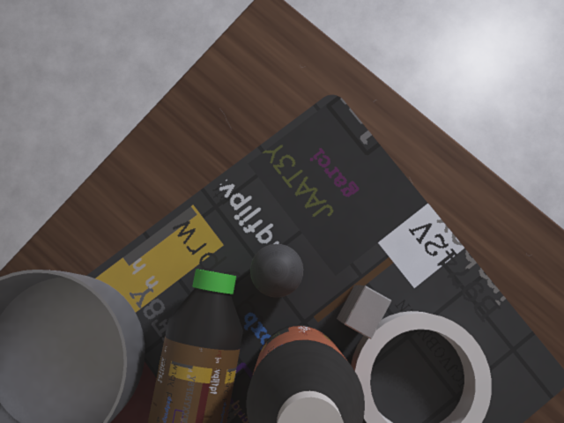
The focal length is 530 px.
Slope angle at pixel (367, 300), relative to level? 0°
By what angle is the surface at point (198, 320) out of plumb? 60°
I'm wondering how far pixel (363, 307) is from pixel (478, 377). 105 mm
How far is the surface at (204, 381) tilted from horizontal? 20°
